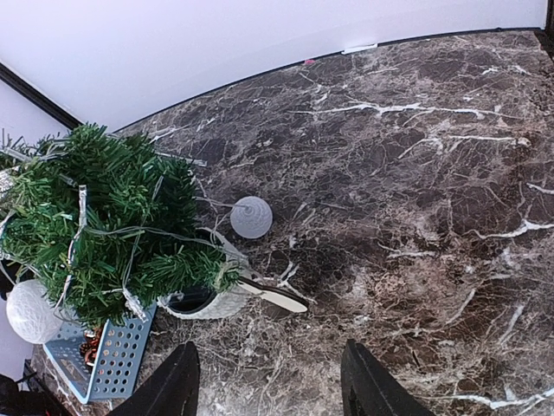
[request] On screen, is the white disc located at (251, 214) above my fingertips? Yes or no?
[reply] yes
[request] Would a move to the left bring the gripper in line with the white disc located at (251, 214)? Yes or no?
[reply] yes
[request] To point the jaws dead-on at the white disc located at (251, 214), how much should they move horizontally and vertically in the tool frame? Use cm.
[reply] 2.1 cm left and 6.3 cm down
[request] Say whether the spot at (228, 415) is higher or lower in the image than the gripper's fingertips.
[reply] lower
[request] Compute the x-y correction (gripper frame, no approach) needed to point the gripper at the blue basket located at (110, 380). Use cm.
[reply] 21.8 cm left and 26.3 cm down
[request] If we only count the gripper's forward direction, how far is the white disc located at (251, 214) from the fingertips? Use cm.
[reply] 23.7 cm
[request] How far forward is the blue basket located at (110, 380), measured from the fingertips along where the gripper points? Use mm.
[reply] 124 mm
